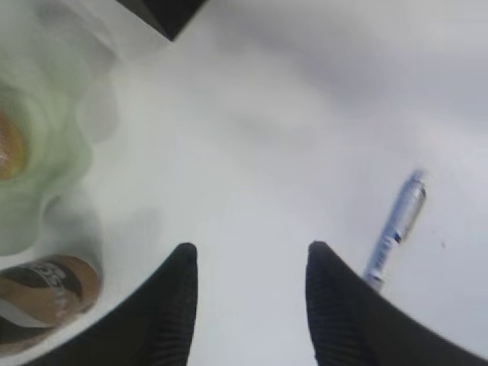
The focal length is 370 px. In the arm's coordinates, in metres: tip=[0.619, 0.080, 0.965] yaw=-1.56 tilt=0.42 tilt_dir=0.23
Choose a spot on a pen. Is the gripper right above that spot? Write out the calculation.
Pen: pixel (412, 196)
Going straight down, the gripper lands at: (270, 218)
Error right in the picture ≈ 0.109 m
Error up in the picture ≈ 0.020 m
Picture right, in the arm's axes = (cos(yaw), sin(yaw)) = (cos(-1.56), sin(-1.56)) = (0.011, -1.000)
Picture up, in the arm's axes = (-sin(yaw), cos(yaw)) = (1.000, 0.011)
Move = error right * picture right + error up * picture up = 0.109 * (0.011, -1.000) + 0.020 * (1.000, 0.011) = (0.021, -0.109) m
Goal = tip + move = (0.619, 0.080) + (0.021, -0.109) = (0.640, -0.029) m
Length of the move = sqrt(0.021^2 + (-0.109)^2) = 0.111 m
Lined up (within 0.02 m)? 0.111 >= 0.02, so no
